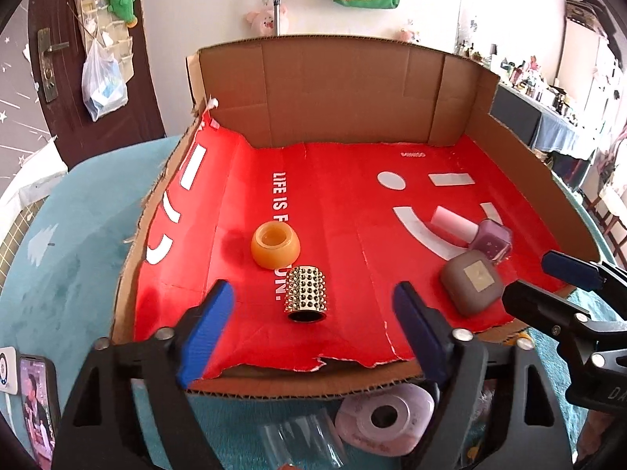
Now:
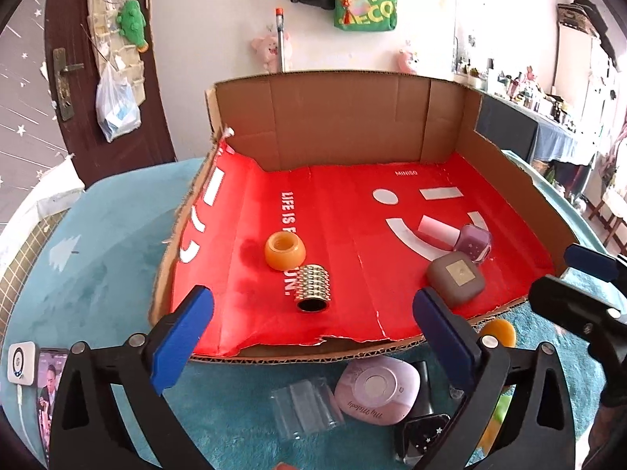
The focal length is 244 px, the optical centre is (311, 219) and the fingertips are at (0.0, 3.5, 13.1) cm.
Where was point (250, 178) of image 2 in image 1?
[237, 156]
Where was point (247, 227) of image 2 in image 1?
[232, 214]
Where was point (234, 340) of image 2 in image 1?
[215, 358]
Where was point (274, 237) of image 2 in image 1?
[262, 229]
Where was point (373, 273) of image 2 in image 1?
[380, 274]
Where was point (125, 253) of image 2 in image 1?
[100, 244]
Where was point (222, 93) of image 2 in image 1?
[206, 60]
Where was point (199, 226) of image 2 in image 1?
[172, 216]
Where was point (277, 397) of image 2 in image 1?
[268, 426]
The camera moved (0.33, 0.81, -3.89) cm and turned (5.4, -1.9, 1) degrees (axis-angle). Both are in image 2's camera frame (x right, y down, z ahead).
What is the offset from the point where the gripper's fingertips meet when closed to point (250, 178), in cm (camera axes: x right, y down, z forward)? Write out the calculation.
In image 1: (237, 156)
Lens distortion: small
Without the rotation = (237, 156) rotated by (-5.4, 1.9, -1) degrees = (246, 182)
Shift in x = 246 - 250 = -4 px, too small to triangulate
Depth ≈ 29.2 cm
Right of the camera ≈ -7.6 cm
Down from the camera ≈ -5.0 cm
Offset = (right, down, depth) - fingertips = (-7.6, -5.0, 29.2) - (0.0, 3.5, 13.1) = (-7.6, -8.5, 16.1) cm
Between the fingers? no
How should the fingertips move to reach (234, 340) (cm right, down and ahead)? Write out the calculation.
In image 1: (215, 358)
Lens distortion: too large to triangulate
Depth ≈ 15.3 cm
Right of the camera ≈ -5.5 cm
Down from the camera ≈ 8.7 cm
Offset = (right, down, depth) - fingertips = (-5.5, 8.7, 15.3) - (0.0, 3.5, 13.1) = (-5.5, 5.2, 2.2) cm
Between the fingers? no
